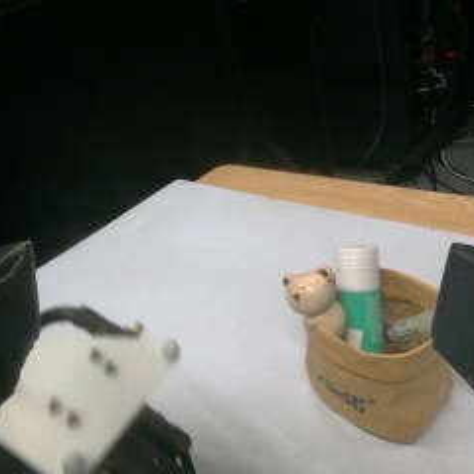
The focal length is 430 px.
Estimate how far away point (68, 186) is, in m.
1.014
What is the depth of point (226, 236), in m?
0.508
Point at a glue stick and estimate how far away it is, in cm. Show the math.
Position in the image: (356, 259)
Endpoints: (341, 300), (380, 298)
Size in pixels = sqrt((380 - 341)^2 + (300 - 298)^2) = 39 px
Actual size: about 2.3 cm
Depth = focal length * actual size / size in pixels = 430 * 2.3 / 39 = 25.4 cm
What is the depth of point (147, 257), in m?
0.520
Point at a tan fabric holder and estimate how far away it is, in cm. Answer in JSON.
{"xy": [384, 390], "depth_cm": 22.7}
